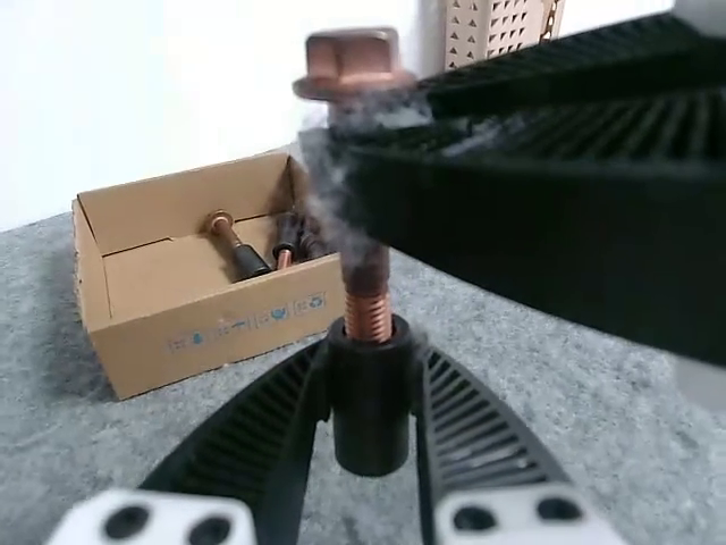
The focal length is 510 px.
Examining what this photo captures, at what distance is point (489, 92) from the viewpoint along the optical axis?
0.279 feet

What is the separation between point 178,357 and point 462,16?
546 millimetres

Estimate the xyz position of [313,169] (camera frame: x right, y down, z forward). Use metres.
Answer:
(-0.010, -0.020, 0.098)

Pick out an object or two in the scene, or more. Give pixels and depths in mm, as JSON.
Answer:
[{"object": "black sleeve", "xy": [370, 426], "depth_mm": 126}]

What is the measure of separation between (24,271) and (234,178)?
0.540 feet

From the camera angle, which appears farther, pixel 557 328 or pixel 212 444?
pixel 557 328

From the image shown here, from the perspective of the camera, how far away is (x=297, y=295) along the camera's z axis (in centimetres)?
29.4

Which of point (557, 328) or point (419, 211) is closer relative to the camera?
point (419, 211)

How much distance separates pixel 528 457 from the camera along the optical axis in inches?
3.46

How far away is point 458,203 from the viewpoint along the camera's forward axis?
2.69 inches

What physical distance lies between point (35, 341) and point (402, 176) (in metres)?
0.311

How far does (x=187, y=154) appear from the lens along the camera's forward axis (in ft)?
1.690

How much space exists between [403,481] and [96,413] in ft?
0.520

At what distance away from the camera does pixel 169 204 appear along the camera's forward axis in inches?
15.62

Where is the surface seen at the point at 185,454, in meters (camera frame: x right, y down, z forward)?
(-0.031, 0.032, 0.090)

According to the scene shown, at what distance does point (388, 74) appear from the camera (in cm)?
9.6

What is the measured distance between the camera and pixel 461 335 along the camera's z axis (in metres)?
0.312

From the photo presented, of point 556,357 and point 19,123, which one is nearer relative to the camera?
point 556,357
